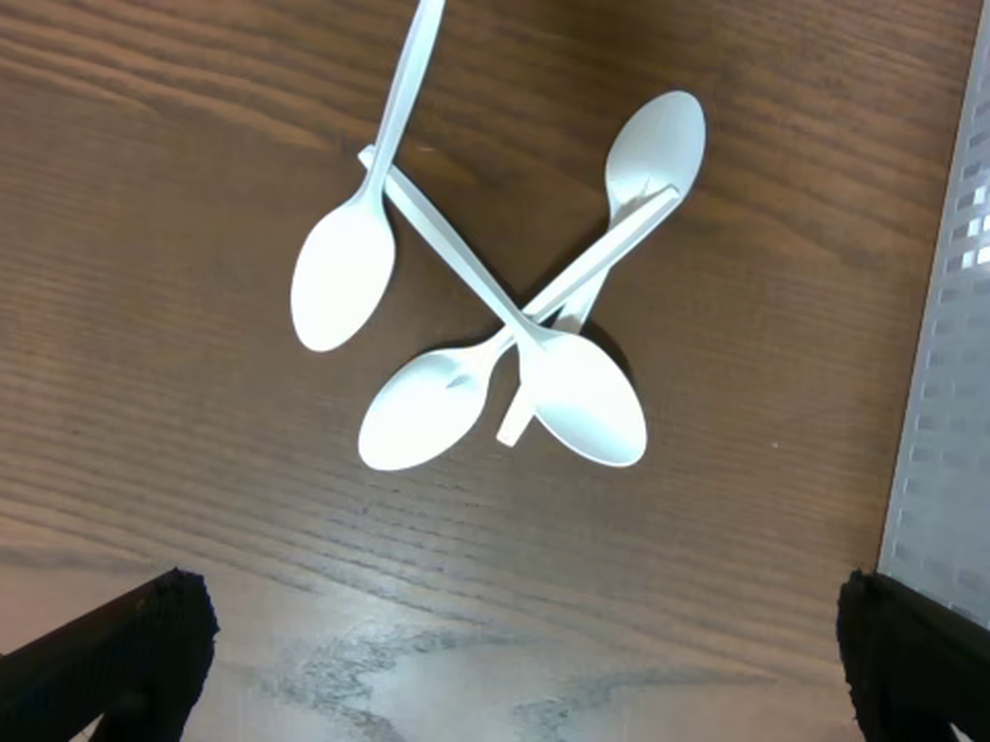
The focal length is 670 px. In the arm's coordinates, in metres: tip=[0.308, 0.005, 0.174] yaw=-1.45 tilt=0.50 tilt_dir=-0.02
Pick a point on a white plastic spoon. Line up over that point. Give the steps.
White plastic spoon: at (427, 402)
Going straight down, the gripper lands at: (479, 470)
Gap right in the picture ~ -0.022 m
Gap up in the picture ~ 0.028 m
Picture right, in the arm's axes = (cos(yaw), sin(yaw)) = (cos(-1.45), sin(-1.45)) = (0.121, -0.993)
Picture up, in the arm's axes = (-sin(yaw), cos(yaw)) = (0.993, 0.121)
Move = gap right * picture right + gap up * picture up = -0.022 * (0.121, -0.993) + 0.028 * (0.993, 0.121) = (0.025, 0.025) m
Goal = tip + move = (0.308, 0.005) + (0.025, 0.025) = (0.333, 0.030) m
Distance to move = sqrt(0.025**2 + 0.025**2) = 0.035 m
Lined up before moving (within 0.02 m)? 0.035 >= 0.02, so no
